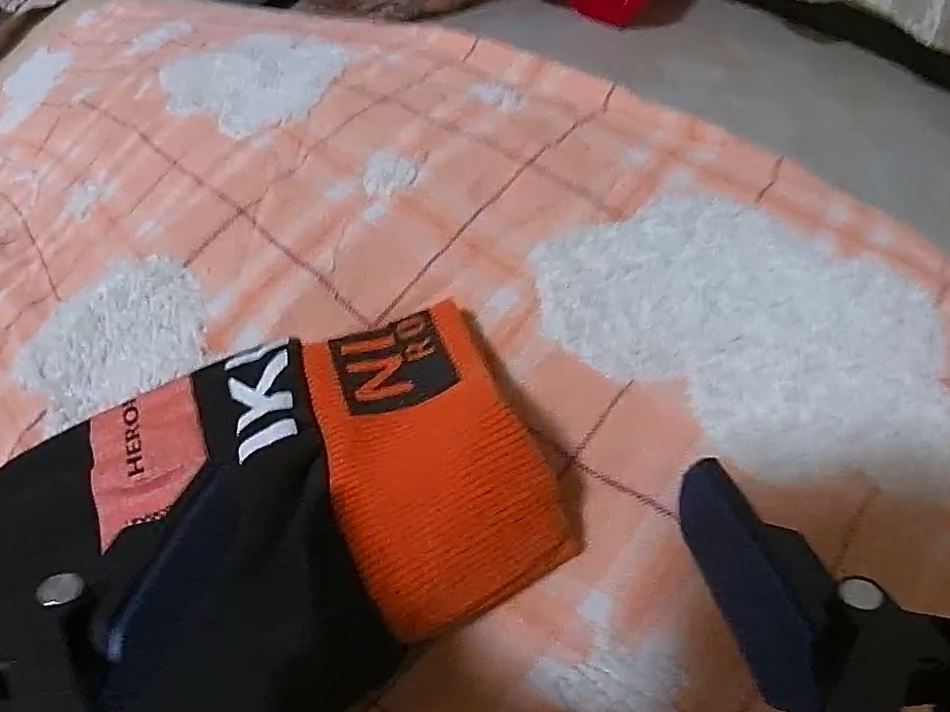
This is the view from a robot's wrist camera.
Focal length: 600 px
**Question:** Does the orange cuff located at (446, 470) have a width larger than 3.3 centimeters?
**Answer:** yes

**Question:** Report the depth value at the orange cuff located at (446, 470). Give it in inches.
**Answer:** 5.5

